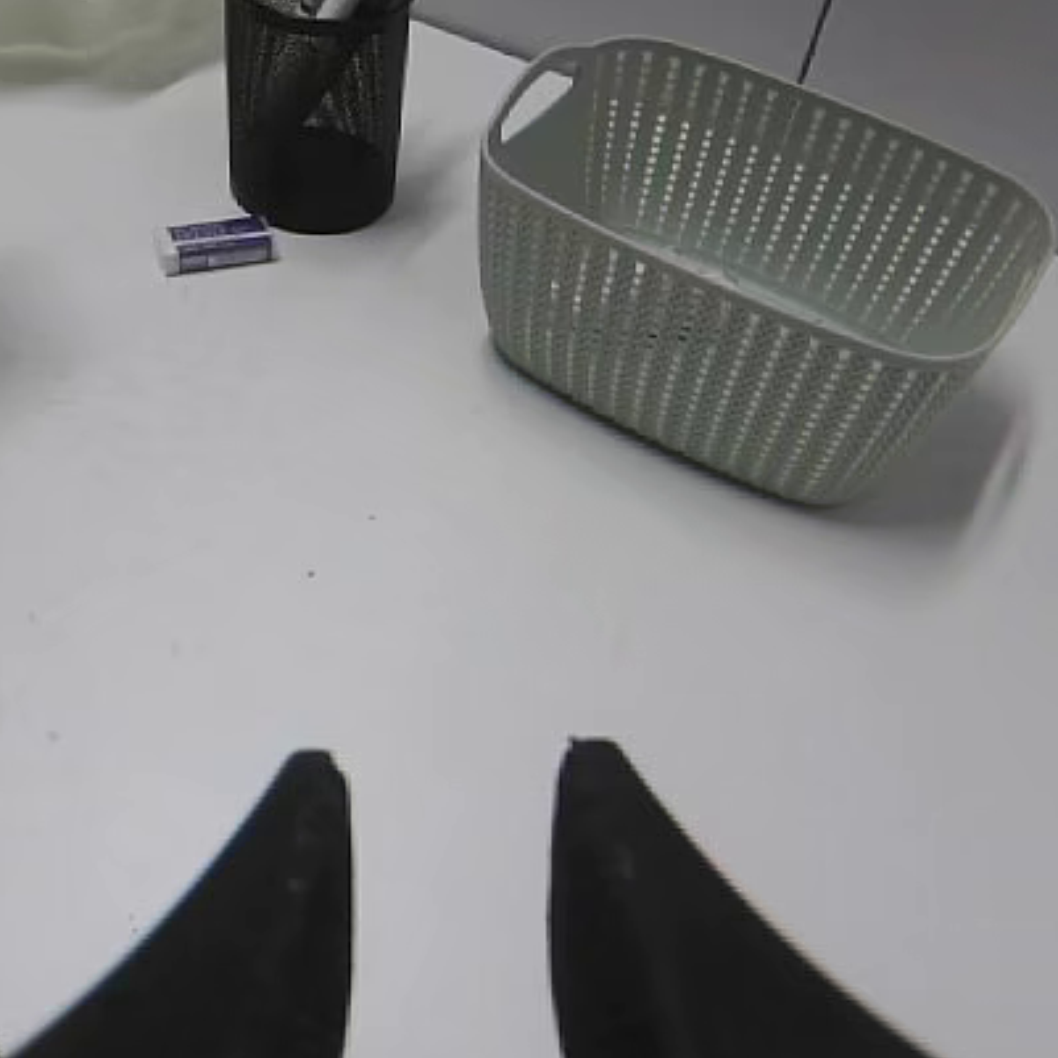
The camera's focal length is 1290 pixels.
The width across the basket works out to 19.2 centimeters.
The z-distance from the camera to the basket is 59.4 centimeters.
